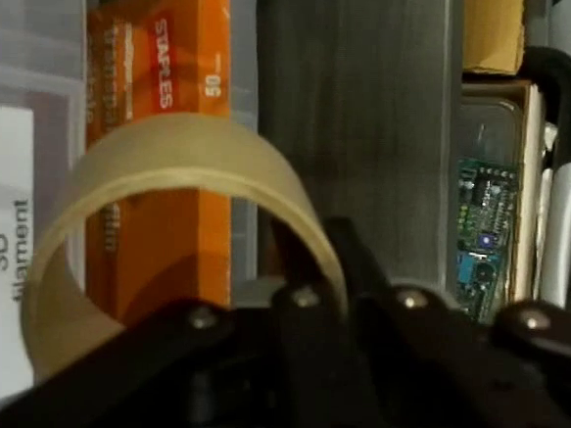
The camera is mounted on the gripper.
what is distance between the spot at (x=346, y=339) and the spot at (x=100, y=251)
In centimetres, please. Reply in plain English.
The estimated distance from the spot at (x=100, y=251) to the spot at (x=346, y=339) is 20.7 centimeters.
Going by depth from the camera, is the spot at (x=367, y=255) the nearer one relative to the spot at (x=221, y=59)?
Yes.
the depth at the spot at (x=100, y=251)? In centimetres, please. Reply in plain English.
By my estimate, the spot at (x=100, y=251) is 30.3 centimeters from the camera.
Who's closer to the camera, the spot at (x=505, y=75) or the spot at (x=278, y=79)? Reply in plain English.
Measured from the camera, the closer of the spot at (x=505, y=75) and the spot at (x=278, y=79) is the spot at (x=278, y=79).
